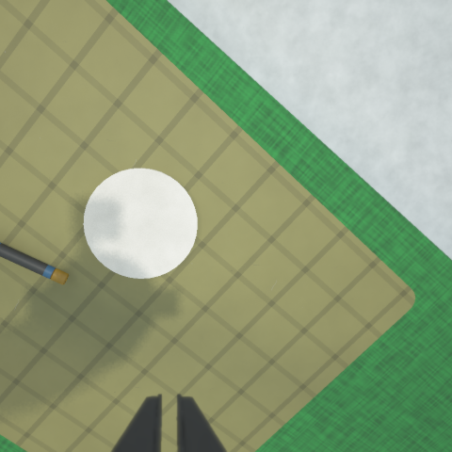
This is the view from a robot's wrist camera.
> Please give the horizontal and the vertical move that line up the jaws with pixel 73,134.
A) right: 0.076m, up: 0.066m B) left: 0.076m, up: 0.066m C) right: 0.076m, down: 0.066m D) left: 0.076m, down: 0.066m
B)
> How far are the tips of the gripper jaws from the coaster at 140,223?
A) 0.105m B) 0.224m C) 0.475m
B)
> how far forward must the claw go to be level with pixel 73,134
A) 0.224m B) 0.104m C) 0.049m D) 0.480m
A)
